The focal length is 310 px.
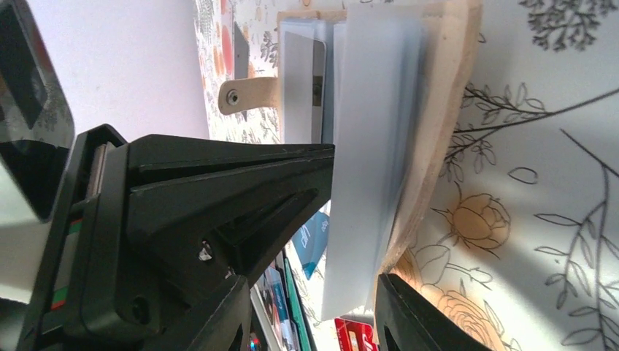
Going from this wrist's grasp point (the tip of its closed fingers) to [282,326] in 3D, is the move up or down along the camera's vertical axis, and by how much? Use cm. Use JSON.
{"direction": "down", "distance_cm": 12.2}

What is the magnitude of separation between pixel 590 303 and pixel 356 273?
0.06m

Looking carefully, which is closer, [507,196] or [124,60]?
[507,196]

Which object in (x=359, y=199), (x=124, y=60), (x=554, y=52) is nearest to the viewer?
(x=554, y=52)

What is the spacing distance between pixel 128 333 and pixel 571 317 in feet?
0.36

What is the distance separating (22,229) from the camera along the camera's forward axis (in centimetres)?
10.4

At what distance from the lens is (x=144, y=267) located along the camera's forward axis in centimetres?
9.6

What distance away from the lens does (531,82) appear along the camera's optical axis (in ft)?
0.23

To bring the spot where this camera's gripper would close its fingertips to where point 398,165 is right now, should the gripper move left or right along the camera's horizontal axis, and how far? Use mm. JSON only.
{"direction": "right", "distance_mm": 27}

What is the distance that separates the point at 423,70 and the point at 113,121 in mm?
686

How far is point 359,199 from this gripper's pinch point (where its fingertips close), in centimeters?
3.1

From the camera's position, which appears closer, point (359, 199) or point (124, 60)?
point (359, 199)

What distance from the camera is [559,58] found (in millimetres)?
65

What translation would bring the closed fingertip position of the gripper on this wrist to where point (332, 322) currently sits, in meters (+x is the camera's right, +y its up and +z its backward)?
(0.013, -0.063, -0.116)

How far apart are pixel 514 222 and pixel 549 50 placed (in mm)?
41

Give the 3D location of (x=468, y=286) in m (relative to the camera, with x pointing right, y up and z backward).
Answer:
(0.050, -0.034, -0.098)

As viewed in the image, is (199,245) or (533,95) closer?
(533,95)

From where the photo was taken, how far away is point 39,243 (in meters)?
0.10

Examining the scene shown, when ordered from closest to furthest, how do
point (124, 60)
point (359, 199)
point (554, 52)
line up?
point (554, 52) → point (359, 199) → point (124, 60)

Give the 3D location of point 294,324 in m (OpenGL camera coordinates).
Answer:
(-0.015, -0.134, -0.287)

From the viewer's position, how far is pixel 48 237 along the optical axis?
9.8 cm

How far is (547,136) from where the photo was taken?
0.07 metres

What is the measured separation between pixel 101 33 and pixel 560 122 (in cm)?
70.4

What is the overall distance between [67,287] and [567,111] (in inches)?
5.07

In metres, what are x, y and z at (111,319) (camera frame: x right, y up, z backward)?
(-0.050, -0.036, -0.078)

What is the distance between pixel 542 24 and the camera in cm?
6.7

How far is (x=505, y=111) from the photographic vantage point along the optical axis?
0.08 metres
